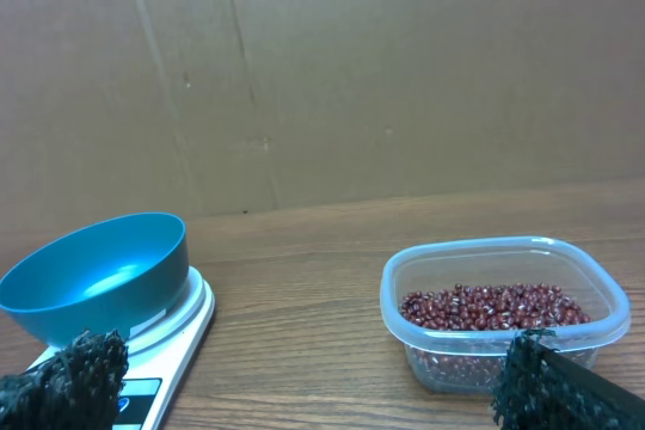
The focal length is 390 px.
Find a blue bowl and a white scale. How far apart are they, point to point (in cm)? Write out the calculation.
Blue bowl: at (67, 292), depth ≈ 40.5 cm
White scale: at (166, 339), depth ≈ 35.7 cm
Offset across the image ≈ 12.9 cm
Depth offset = 40.5 - 35.7 = 4.8 cm
Total distance = √(offset across the image² + depth offset²) = √(12.9² + 4.8²) = 13.8 cm
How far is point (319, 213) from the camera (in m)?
0.614
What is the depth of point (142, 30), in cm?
55.4
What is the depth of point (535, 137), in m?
0.550
